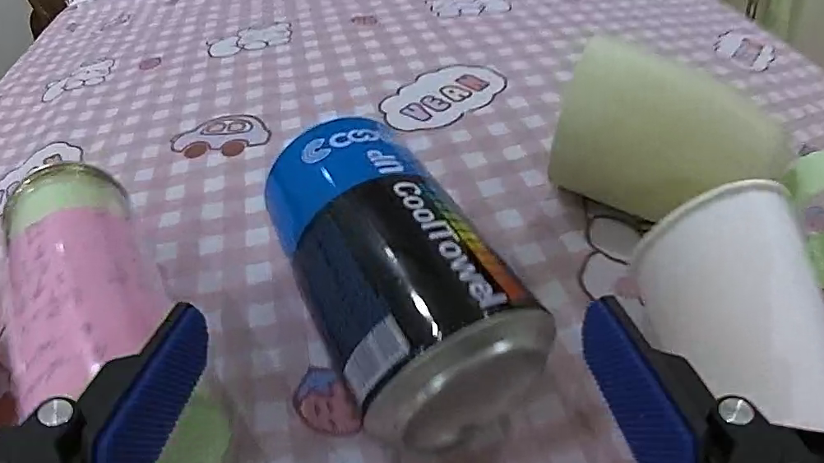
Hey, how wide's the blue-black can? Roughly 58mm.
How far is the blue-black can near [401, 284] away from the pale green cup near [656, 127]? Roughly 125mm.
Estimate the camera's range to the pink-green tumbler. Roughly 127mm.
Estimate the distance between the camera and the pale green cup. Roughly 184mm.
